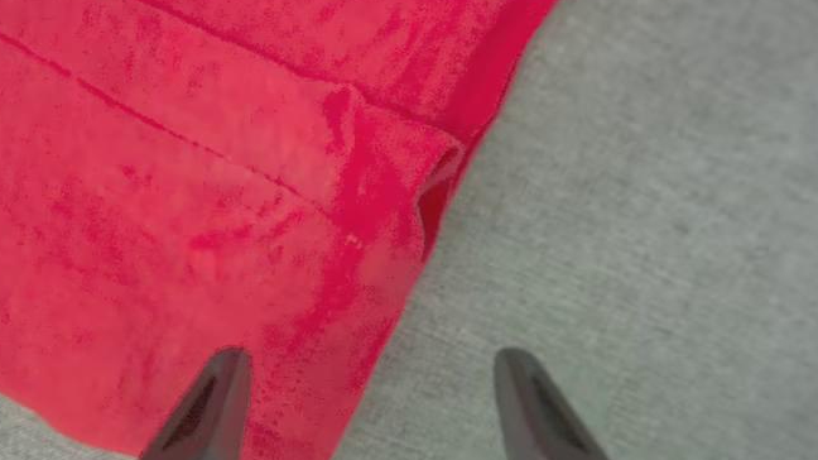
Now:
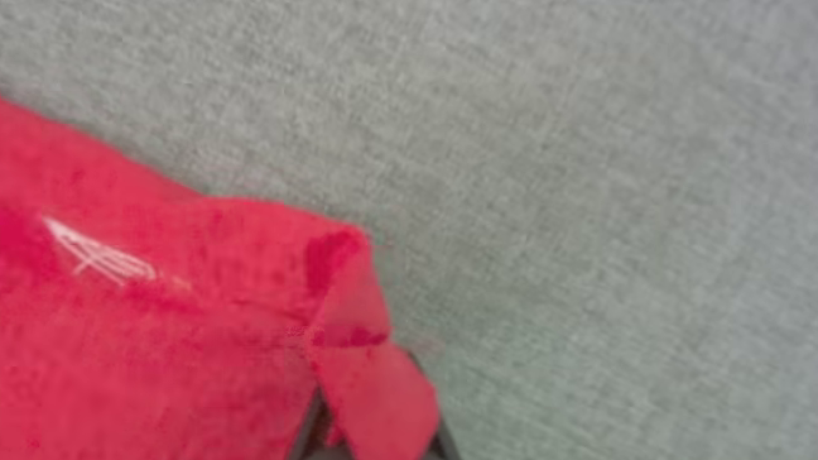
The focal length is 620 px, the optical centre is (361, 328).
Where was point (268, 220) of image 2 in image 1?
moved
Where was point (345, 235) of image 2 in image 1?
moved
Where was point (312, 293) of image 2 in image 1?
moved
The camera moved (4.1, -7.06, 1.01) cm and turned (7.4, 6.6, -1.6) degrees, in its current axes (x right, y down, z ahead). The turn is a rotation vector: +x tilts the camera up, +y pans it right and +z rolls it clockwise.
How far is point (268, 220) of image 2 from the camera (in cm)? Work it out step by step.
Match in image 1: it moved, so can't triangulate
Estimated depth ≈ 10.6 cm
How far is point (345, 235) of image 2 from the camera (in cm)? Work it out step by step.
Match in image 1: it moved, so can't triangulate
Estimated depth ≈ 10.5 cm
